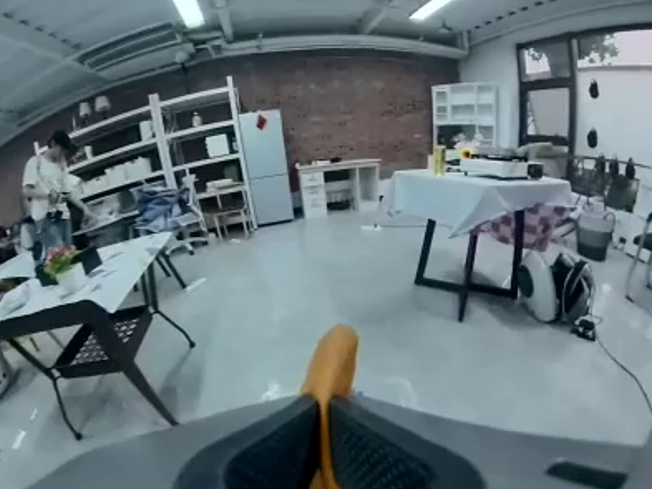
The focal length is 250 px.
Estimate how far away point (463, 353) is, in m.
1.086
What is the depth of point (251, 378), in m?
1.104
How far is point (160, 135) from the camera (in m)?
2.661
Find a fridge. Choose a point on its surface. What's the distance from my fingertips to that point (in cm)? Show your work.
Where the fingertips would meet: pixel (337, 388), depth ≈ 11.0 cm
Fridge: pixel (266, 171), depth ≈ 321.3 cm
Ahead = object depth − fingertip depth = 321.3 − 11.0 = 310.3 cm
Right of the fingertips ≈ -73.9 cm
Down from the fingertips ≈ -143.2 cm
Straight-line distance = √(ahead² + right² + down²) = √(310.3² + (-73.9)² + (-143.2)²) = 349.6 cm
